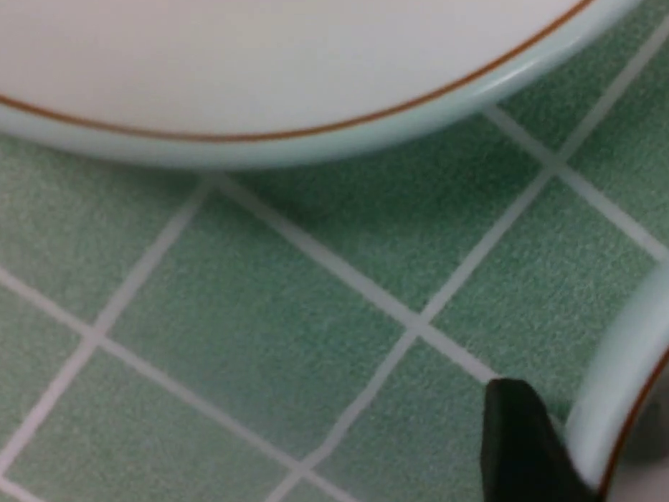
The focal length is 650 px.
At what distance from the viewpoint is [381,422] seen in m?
0.128

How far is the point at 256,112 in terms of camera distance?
0.098 meters

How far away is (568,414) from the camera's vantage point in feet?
0.415

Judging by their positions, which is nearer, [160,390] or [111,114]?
[111,114]

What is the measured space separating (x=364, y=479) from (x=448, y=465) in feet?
0.057

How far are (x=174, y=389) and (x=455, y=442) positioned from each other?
5.6cm

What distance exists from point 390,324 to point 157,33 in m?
0.064

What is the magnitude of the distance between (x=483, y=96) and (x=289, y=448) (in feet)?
0.255

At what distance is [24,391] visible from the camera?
0.128 meters

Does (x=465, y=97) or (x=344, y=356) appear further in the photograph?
(x=344, y=356)

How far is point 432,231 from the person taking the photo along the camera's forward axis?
119 millimetres

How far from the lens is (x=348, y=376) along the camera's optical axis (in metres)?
0.126

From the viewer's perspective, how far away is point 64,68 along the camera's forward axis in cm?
9.9

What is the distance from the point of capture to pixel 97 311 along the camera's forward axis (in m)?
0.124

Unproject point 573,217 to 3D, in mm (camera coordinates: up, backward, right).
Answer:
(6, -119, 44)

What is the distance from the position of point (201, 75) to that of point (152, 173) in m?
0.025

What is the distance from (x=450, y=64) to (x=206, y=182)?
0.158 feet

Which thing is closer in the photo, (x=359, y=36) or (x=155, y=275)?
(x=359, y=36)

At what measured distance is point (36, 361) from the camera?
0.414 feet

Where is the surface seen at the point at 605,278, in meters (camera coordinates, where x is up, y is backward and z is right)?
(-0.005, -0.121, 0.052)

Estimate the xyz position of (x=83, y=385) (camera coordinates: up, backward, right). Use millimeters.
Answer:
(-26, -127, -48)
